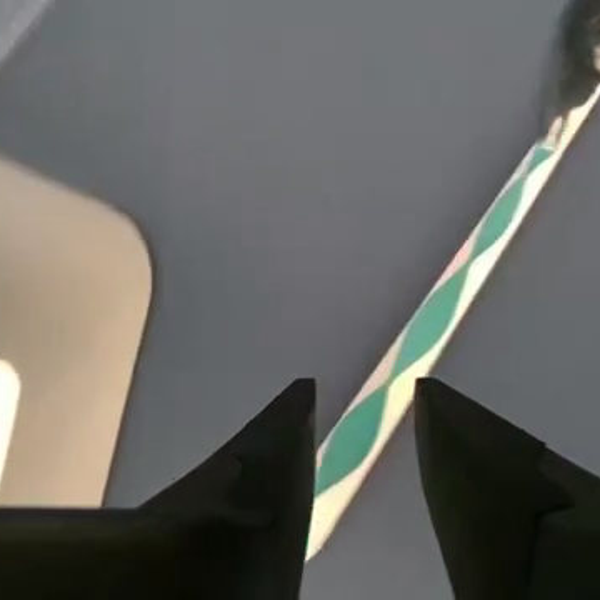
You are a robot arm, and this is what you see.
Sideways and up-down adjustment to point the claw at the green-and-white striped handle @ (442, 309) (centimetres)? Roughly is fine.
right 2 and up 1
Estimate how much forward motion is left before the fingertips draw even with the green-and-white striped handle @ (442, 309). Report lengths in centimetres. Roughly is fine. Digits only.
3
